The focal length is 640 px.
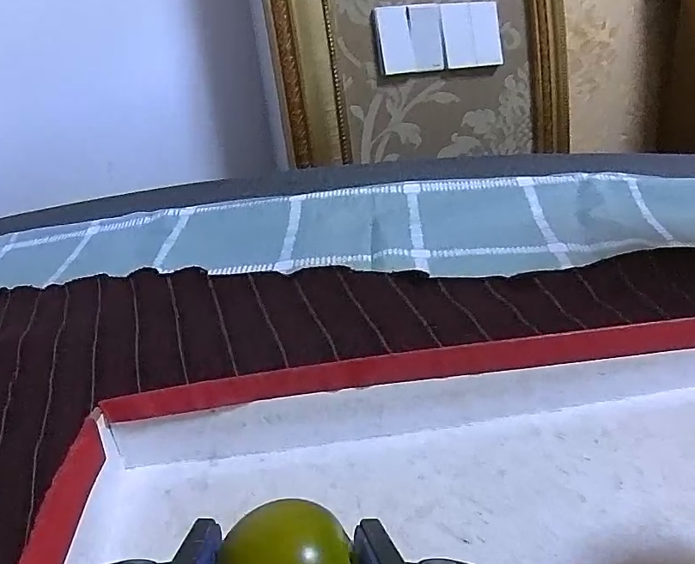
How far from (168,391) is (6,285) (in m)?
0.294

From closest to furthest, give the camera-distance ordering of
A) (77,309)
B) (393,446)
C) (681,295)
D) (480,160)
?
(393,446)
(681,295)
(77,309)
(480,160)

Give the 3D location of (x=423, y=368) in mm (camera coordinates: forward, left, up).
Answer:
(247, -30, -33)

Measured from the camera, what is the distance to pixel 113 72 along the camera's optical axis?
0.793 meters

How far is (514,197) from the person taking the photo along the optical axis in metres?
0.477

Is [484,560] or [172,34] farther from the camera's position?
[172,34]

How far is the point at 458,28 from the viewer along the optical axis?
2.615ft

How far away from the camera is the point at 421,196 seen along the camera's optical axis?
0.495 metres

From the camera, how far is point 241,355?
31.8 centimetres

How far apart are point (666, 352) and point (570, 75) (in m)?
0.788

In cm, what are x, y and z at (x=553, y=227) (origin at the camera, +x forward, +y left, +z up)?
(44.0, -14.6, 4.2)

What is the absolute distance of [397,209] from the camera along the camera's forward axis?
1.585ft

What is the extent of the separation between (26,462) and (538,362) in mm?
228

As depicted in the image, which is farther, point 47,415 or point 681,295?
point 681,295

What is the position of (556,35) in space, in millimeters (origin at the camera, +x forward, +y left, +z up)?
(836, -298, 356)

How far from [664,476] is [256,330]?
0.214 m

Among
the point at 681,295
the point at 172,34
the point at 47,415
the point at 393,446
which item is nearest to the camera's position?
the point at 393,446

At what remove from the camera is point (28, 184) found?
0.816 metres

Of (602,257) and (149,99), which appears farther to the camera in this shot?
(149,99)

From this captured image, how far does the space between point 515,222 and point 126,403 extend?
31.1 cm

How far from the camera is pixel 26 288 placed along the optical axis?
426mm

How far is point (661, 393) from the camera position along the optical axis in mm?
259

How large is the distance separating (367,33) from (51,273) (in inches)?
20.01
